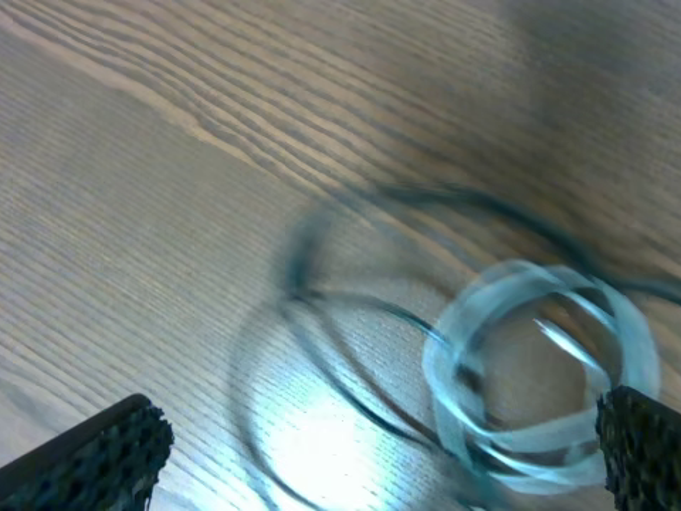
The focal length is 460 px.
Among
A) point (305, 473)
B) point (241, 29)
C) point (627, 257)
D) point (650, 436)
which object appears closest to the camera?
point (650, 436)

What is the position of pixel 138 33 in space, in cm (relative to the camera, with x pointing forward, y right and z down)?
(29.8, -12.6, -13.9)

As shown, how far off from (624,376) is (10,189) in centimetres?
38.1

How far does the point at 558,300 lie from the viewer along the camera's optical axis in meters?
0.244

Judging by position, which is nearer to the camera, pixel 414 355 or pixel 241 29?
pixel 414 355

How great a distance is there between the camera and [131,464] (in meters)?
0.087

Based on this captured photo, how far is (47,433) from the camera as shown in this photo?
0.947 ft

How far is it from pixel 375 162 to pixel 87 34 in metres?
0.203

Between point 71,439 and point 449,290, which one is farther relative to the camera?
point 449,290

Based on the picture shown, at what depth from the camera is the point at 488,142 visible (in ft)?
0.841

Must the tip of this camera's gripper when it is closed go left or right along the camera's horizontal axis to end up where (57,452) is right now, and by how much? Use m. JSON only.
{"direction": "left", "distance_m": 0.048}

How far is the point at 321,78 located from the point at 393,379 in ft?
0.591

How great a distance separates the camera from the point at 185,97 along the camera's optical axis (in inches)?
11.40

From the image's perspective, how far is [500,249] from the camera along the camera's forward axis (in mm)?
251

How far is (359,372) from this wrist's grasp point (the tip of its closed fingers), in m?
0.168

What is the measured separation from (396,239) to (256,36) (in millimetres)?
151

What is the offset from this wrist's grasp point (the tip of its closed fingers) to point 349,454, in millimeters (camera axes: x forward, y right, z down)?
(162, -2, 77)

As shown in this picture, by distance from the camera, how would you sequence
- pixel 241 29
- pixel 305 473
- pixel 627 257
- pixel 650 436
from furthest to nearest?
1. pixel 241 29
2. pixel 305 473
3. pixel 627 257
4. pixel 650 436

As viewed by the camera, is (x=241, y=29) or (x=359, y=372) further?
(x=241, y=29)

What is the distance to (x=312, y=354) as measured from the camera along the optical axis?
265mm

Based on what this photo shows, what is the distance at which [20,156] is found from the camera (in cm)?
30.5

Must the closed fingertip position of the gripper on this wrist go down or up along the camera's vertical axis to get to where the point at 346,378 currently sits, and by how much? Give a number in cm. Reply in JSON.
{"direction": "down", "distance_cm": 3.5}

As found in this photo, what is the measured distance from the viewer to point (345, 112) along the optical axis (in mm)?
272

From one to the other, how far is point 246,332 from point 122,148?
0.138 m

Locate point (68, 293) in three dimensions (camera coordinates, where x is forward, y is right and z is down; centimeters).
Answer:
(29.3, -16.4, 2.3)

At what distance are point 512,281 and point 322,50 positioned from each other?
17.6 centimetres

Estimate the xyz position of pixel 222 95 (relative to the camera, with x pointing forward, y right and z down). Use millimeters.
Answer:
(286, -71, -97)
